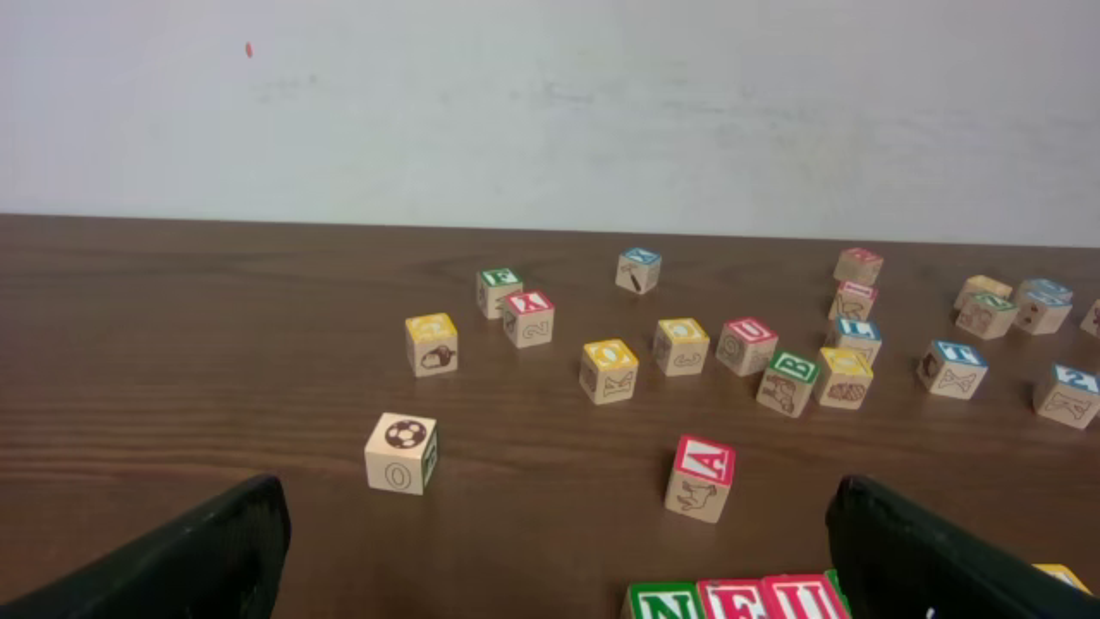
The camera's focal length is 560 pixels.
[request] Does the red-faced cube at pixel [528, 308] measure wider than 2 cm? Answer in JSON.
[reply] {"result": true}
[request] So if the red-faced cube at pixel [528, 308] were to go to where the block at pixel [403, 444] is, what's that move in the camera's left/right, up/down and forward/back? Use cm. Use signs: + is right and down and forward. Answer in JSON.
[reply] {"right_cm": -6, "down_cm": 7, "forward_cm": -13}
